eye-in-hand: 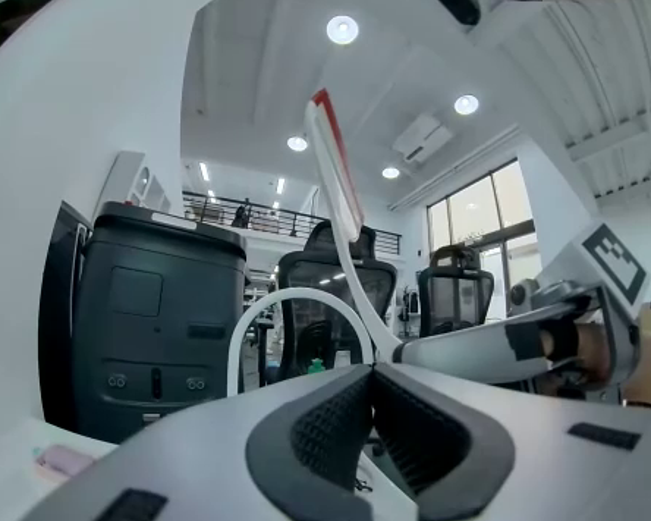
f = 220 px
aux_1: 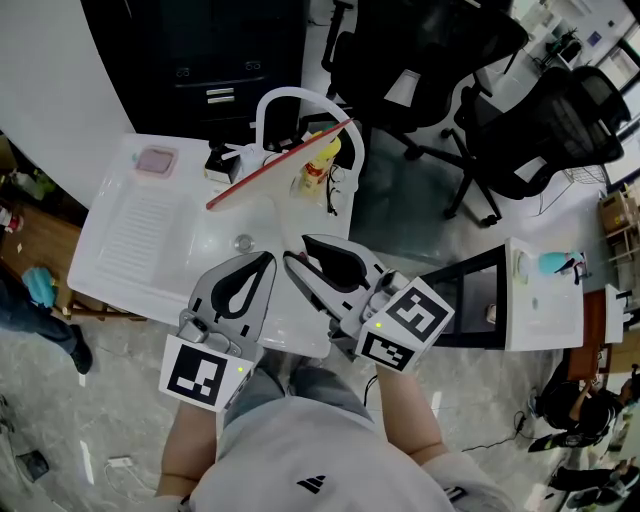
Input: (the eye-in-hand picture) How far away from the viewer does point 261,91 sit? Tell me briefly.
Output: 3.93 m from the camera.
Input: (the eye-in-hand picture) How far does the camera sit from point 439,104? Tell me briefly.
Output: Maybe 3.40 m.
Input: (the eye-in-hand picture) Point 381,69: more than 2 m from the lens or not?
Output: Yes.
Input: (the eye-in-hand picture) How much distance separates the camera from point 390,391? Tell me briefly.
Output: Close to 0.09 m.
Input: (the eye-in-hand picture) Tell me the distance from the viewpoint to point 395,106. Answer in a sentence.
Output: That's 3.76 m.
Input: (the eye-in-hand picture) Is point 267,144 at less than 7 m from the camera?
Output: Yes.
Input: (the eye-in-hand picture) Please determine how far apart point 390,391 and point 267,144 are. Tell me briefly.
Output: Best guess: 5.94 m.
